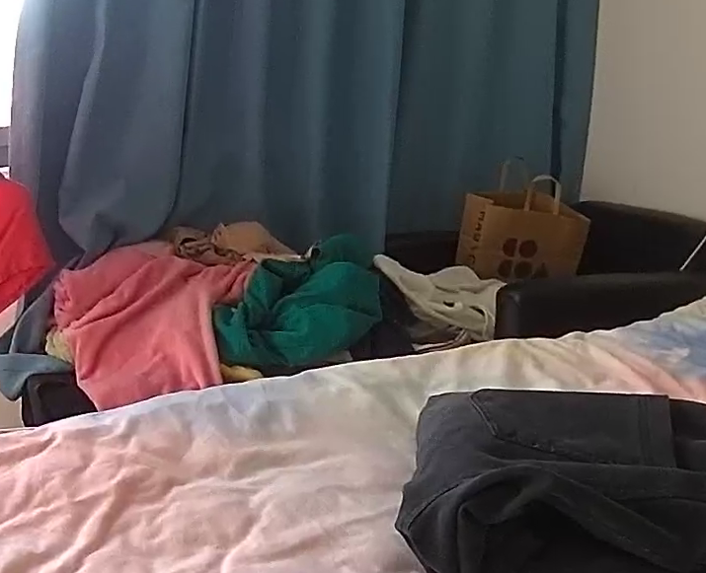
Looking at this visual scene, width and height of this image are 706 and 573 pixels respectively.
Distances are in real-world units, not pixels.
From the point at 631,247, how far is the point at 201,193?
1.12m

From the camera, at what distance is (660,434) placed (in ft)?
1.74

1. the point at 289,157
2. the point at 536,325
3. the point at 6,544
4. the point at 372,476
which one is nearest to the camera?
the point at 6,544

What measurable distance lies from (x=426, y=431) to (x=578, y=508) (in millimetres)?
187

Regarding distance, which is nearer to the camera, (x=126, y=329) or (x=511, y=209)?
(x=126, y=329)

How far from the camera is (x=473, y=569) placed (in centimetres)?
44.1

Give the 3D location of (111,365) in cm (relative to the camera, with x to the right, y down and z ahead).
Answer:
(-46.8, 13.7, 136.5)

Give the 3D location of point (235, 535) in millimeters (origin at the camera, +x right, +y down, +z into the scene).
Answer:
(-94, 188, 542)

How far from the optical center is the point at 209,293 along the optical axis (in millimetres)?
1499

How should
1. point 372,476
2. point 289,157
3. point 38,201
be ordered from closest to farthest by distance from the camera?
point 372,476 → point 38,201 → point 289,157

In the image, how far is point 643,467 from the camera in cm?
46.7

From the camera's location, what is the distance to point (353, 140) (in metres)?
1.92

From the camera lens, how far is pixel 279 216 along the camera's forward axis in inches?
73.62

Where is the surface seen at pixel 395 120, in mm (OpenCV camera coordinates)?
(105, -451, 1969)

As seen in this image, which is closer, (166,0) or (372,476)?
(372,476)

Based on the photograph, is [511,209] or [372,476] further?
[511,209]

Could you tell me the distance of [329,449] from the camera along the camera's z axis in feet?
2.23

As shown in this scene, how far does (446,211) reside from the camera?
207.6cm

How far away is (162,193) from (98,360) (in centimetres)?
48.3

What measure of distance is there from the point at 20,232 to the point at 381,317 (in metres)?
0.72

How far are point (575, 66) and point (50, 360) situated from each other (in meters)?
1.72

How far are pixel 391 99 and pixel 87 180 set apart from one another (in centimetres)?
79.4

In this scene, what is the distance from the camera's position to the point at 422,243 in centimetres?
201.0
